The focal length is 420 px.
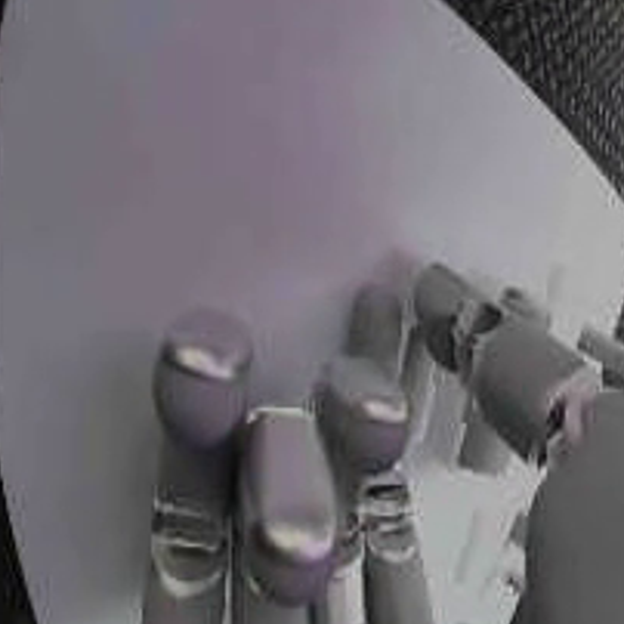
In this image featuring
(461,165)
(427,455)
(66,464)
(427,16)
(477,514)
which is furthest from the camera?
(477,514)

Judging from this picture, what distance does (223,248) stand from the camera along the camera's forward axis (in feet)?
0.341

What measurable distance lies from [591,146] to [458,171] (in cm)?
11.8

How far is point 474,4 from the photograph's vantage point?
12.6 cm

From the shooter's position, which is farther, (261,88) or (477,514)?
(477,514)

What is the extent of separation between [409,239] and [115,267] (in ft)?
0.287

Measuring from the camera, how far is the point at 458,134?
13.6 cm

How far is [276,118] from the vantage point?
103 millimetres

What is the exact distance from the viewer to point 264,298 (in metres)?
0.113

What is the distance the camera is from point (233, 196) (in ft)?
0.336

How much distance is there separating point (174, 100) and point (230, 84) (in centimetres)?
1.3

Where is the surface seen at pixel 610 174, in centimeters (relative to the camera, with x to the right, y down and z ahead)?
(17.9, -8.0, 21.4)

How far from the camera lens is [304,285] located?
119 millimetres

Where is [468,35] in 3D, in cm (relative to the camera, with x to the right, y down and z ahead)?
(4.7, -7.8, 12.7)

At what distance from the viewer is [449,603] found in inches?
9.33

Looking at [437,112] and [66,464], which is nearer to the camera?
[66,464]

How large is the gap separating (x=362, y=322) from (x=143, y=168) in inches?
2.82
